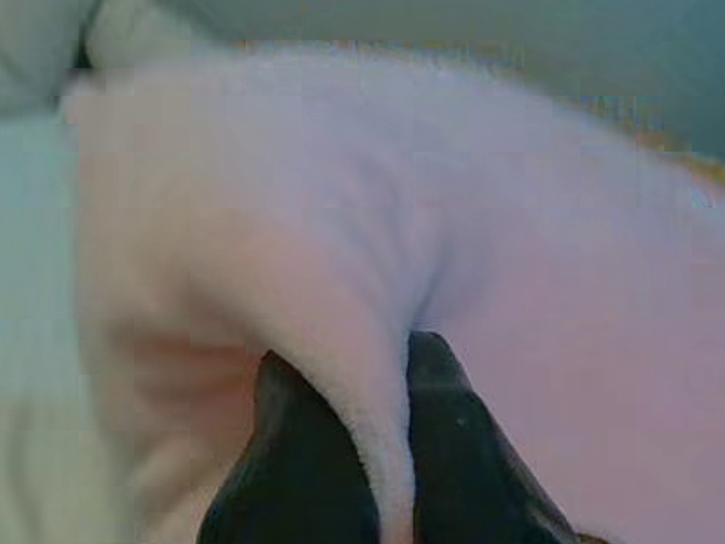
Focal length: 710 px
What's the range from the camera to the spot at (291, 325)?
A. 0.123 m B. 0.074 m
B
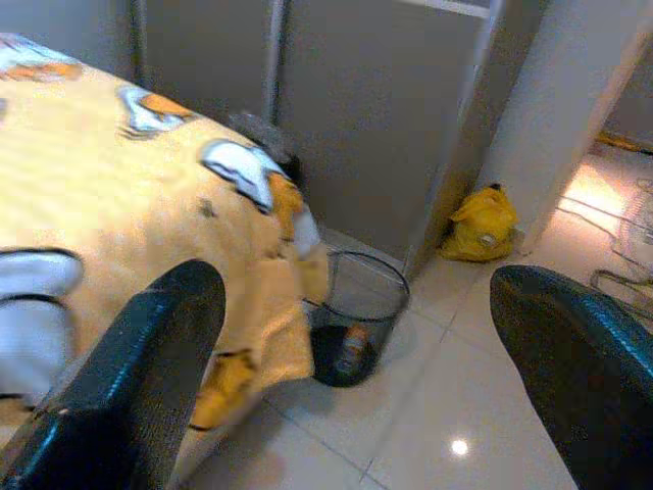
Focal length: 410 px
What's the range from the camera to the spot at (418, 382)?
A. 0.243 m B. 1.004 m C. 0.494 m D. 2.038 m
B
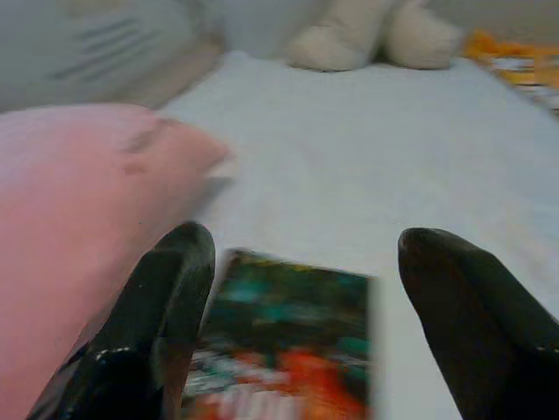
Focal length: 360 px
What's the range from the camera to the spot at (337, 82)?
A. 0.453 m B. 0.892 m
B
